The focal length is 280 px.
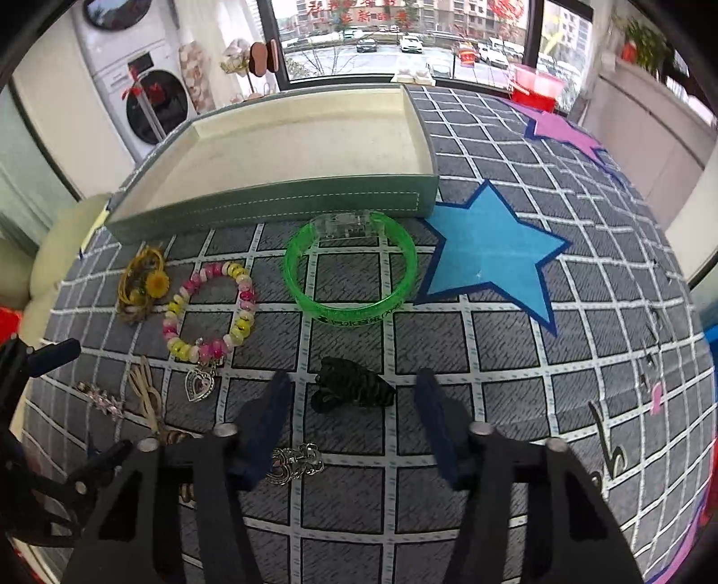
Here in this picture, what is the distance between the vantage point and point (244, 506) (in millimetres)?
101

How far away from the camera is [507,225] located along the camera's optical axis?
16.8 centimetres

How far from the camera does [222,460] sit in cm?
6.0

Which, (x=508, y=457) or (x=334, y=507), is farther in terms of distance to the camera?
(x=334, y=507)

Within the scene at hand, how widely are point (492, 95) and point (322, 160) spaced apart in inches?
77.00

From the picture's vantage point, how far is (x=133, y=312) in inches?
6.12

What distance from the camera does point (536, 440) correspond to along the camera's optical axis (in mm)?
102

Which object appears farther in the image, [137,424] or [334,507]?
[137,424]

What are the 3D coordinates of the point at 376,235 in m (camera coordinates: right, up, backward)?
(0.016, 0.045, -0.169)

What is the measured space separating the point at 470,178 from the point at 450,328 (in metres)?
0.139

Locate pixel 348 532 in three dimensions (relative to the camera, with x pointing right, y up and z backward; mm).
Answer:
(-2, -101, -93)

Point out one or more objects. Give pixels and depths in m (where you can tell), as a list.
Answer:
- silver charm (296, 462): 0.110 m
- green bangle (350, 269)
- blue star (489, 251): 0.158 m
- green tray (269, 204): 0.168 m
- grey checked cloth (493, 359): 0.126 m

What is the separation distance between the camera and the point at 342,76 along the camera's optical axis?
1.411 m

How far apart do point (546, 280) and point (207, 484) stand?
19.6cm

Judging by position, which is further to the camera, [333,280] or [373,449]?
[333,280]

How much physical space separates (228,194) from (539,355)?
0.694 ft

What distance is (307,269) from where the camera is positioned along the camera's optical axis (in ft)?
0.533

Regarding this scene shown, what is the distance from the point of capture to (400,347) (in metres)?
0.134
